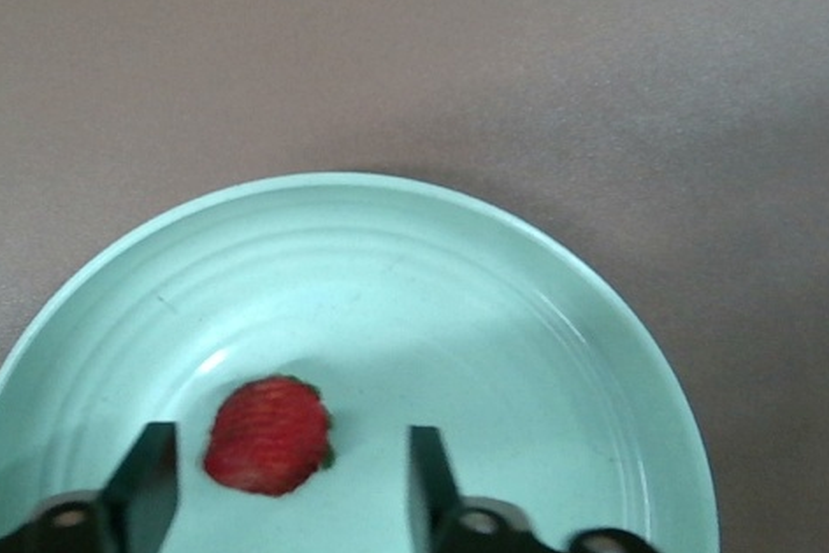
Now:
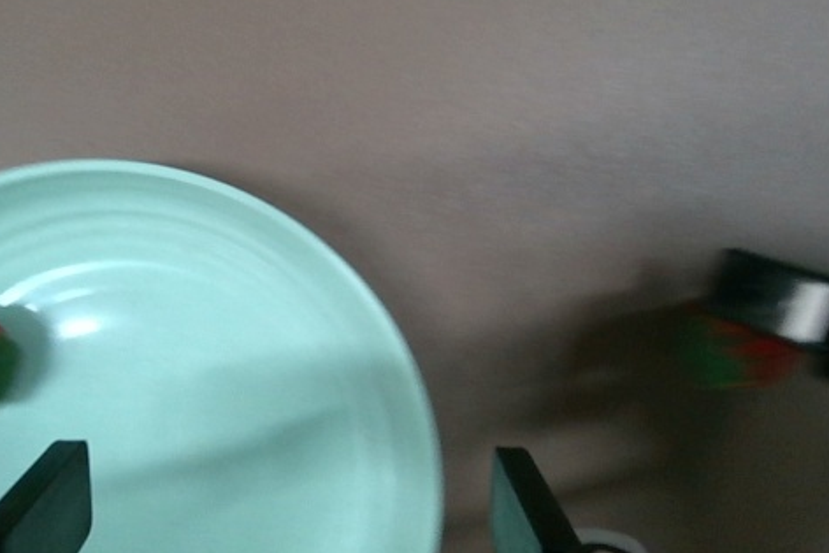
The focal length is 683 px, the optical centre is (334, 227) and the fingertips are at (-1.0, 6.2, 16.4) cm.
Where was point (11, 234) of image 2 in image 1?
[200, 264]
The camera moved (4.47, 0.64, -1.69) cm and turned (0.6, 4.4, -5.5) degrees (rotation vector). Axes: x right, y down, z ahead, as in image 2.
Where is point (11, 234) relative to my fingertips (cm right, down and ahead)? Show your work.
In image 1: (200, 264)
Lens distortion: small
With the camera's turn undone = (200, 264) rotated by (-0.6, -4.4, 5.5) degrees = (141, 256)
Shift in x = 141 − 11 = 130 px
Pixels from centre = 141 − 334 = -193 px
Depth = (focal length × move right − pixels from centre × move ahead) / shift = (683 × 4.47 − (-193) × (-1.69)) / 130 = (3053.01 − 326.17) / 130 = 2726.84 / 130 = 21.0 cm
Right of the camera = (x − centre x) × depth / focal length = (11 − 334) × 21.0 / 683 = -9.9 cm
Down from the camera = (y − centre y) × depth / focal length = (234 − 227) × 21.0 / 683 = 0.2 cm
Offset = (right, down, depth) − fingertips = (-9.9, 0.2, 21.0) − (-1.0, 6.2, 16.4) = (-8.9, -6.0, 4.6) cm
Between the fingers? no
